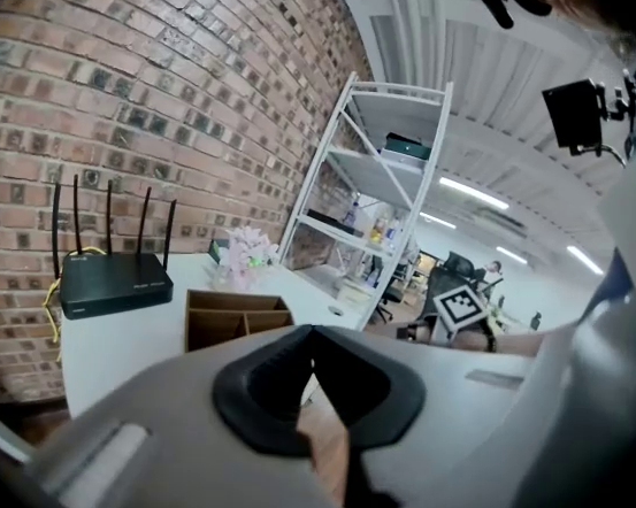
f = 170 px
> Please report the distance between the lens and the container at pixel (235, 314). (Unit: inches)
10.4 inches
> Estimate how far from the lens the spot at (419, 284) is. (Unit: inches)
168.0 inches
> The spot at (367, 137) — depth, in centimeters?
129.6 centimeters
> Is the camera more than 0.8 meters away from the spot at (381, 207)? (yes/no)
Yes
